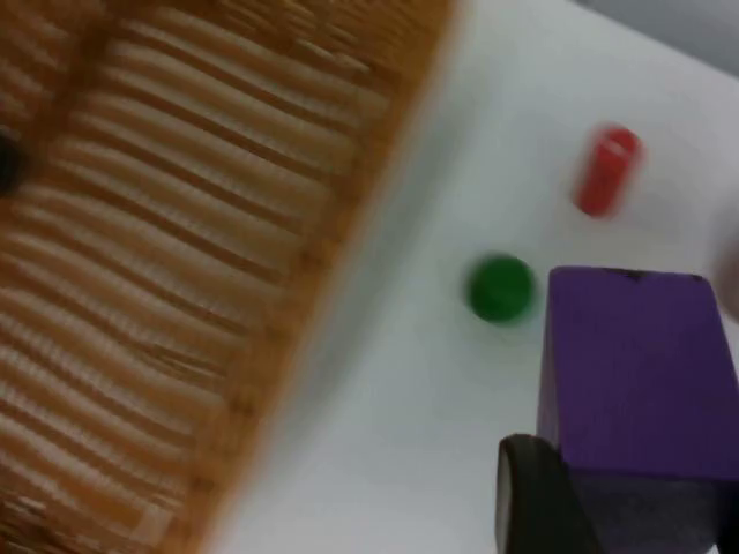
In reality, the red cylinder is 0.030 m wide.
